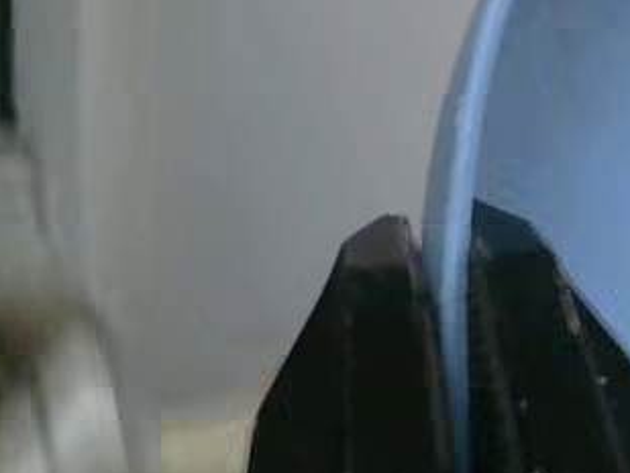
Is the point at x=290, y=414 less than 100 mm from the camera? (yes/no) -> Yes.
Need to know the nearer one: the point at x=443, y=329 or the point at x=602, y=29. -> The point at x=443, y=329.
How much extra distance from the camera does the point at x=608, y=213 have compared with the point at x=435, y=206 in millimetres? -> About 44 mm.
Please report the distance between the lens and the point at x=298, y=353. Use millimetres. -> About 69 mm.
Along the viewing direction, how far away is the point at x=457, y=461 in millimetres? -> About 69 mm.
